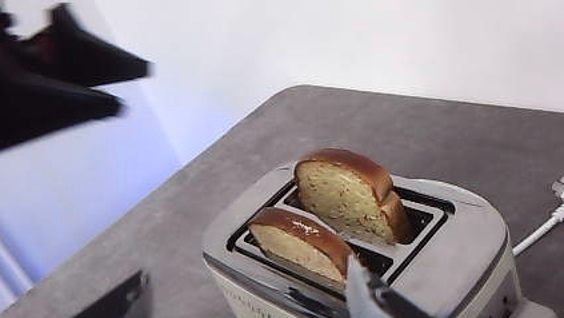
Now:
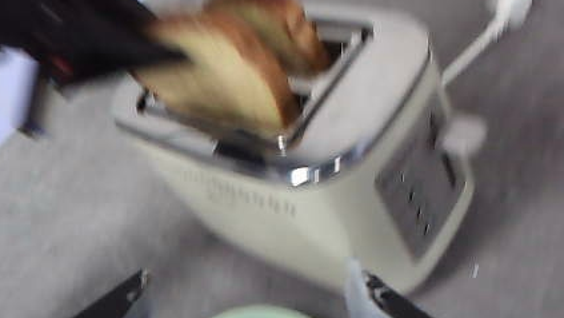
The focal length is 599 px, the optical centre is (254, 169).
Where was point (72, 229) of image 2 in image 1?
out of view
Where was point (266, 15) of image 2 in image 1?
[356, 181]
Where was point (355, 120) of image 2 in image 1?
[435, 292]
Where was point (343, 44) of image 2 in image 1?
[425, 218]
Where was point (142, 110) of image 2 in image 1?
[231, 246]
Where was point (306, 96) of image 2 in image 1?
[388, 261]
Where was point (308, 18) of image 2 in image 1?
[395, 189]
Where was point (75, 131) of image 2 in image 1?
[145, 251]
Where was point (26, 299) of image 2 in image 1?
out of view
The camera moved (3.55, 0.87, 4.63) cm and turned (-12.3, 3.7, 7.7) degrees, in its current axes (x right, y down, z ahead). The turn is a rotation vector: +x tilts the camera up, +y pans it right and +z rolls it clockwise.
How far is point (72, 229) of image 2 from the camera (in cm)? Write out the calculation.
Same point in image 1: out of view, so can't triangulate
Depth ≈ 70.5 cm
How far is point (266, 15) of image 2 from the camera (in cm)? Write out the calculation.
Same point in image 1: (356, 181)
Lens distortion: small
Without the rotation = (356, 181) rotated by (12.3, -3.7, -7.7) degrees = (310, 40)
Disparity in x = 310 − 266 = 44 px
Pixels from centre = 310 − 254 = 56 px
Depth = (focal length × move right − pixels from centre × move ahead) / disparity = (599 × 3.55 − 56 × 4.63) / 44 = (2126.45 − 259.28) / 44 = 1867.17 / 44 = 42.4 cm
